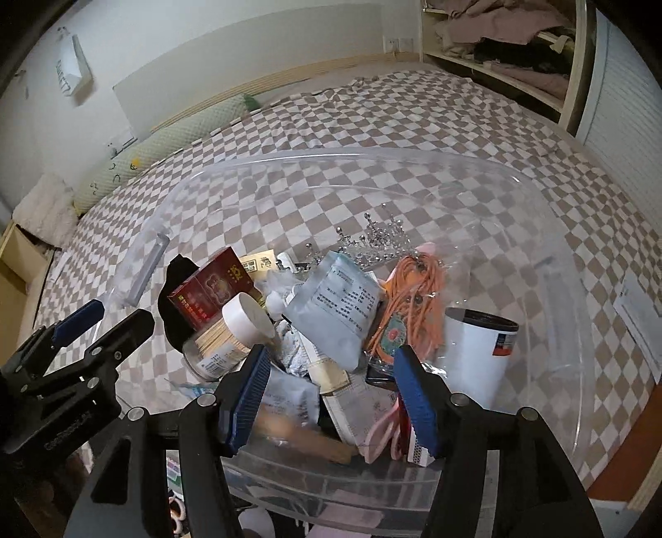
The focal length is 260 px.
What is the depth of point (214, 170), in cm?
24.1
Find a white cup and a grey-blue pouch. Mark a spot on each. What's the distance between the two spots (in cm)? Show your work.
White cup: at (475, 347), depth ≈ 15.6 cm
Grey-blue pouch: at (339, 306), depth ≈ 19.5 cm
Gap in the image plane ≈ 9.9 cm
Depth gap = 19.5 - 15.6 = 3.9 cm
Total distance = sqrt(gap in the image plane^2 + depth gap^2) = sqrt(9.9^2 + 3.9^2) = 10.6 cm
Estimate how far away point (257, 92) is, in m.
0.81
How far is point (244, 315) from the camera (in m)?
0.19
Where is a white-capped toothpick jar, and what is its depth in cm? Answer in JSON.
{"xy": [232, 331], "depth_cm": 19.2}
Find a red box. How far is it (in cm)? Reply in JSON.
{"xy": [211, 294], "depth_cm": 24.3}
